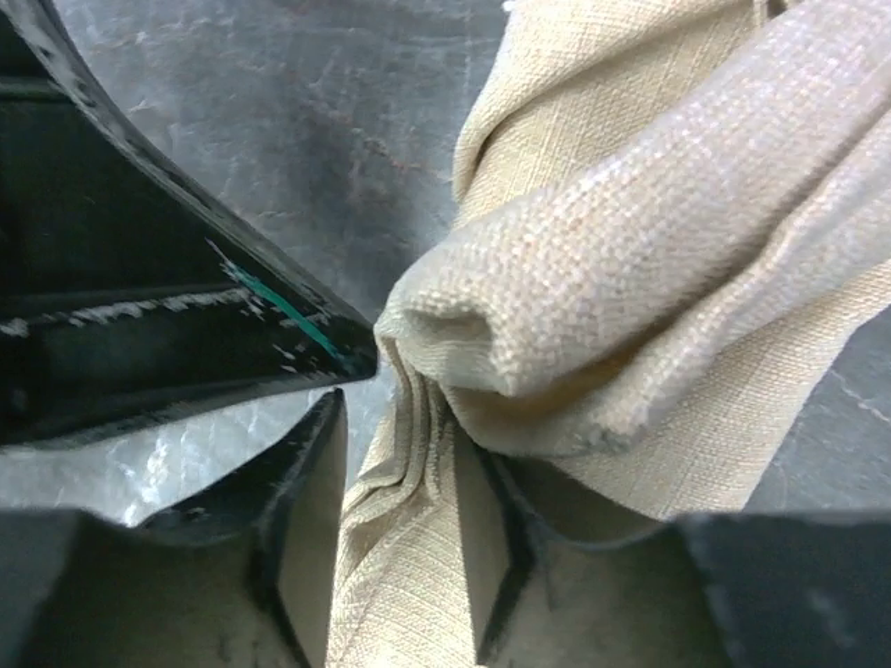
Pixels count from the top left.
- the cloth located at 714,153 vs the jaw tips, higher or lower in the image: higher
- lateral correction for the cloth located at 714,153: right
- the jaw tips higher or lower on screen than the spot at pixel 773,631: higher
